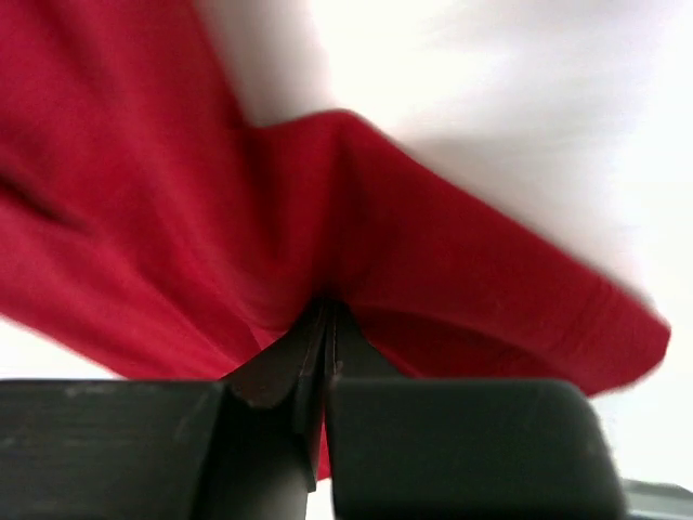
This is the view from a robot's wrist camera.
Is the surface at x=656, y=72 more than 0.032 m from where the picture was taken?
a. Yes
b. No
a
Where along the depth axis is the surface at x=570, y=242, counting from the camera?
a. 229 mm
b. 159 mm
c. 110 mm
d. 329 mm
c
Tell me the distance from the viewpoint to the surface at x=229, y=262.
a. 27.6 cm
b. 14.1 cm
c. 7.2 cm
b
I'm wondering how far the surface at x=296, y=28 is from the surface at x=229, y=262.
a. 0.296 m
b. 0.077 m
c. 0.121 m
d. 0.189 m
b
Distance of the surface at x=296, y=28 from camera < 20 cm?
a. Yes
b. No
a
